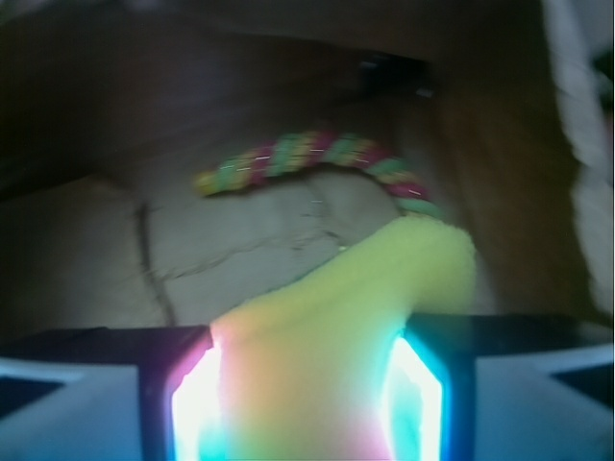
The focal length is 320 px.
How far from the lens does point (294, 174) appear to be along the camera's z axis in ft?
0.594

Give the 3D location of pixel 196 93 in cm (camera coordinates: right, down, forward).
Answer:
(-5.0, -7.3, 16.2)

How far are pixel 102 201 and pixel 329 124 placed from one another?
0.131m

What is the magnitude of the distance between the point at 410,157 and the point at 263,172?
0.086 meters

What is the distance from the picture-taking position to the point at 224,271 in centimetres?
16.8

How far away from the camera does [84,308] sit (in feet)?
0.495

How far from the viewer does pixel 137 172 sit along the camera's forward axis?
168 mm

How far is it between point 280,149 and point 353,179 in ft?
0.166

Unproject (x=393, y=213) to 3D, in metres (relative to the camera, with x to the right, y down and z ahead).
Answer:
(0.061, -0.013, 0.189)

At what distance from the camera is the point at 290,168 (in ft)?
0.537

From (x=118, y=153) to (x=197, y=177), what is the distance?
0.046 metres

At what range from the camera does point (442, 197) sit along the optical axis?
7.02 inches

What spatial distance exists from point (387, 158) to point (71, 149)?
16.8 cm

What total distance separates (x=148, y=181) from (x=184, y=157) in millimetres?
24

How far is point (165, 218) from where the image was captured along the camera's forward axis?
0.545 feet

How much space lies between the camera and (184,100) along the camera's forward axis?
0.162 meters

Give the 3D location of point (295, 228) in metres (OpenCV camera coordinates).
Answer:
(0.002, -0.004, 0.179)

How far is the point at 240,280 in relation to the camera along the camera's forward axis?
0.168m
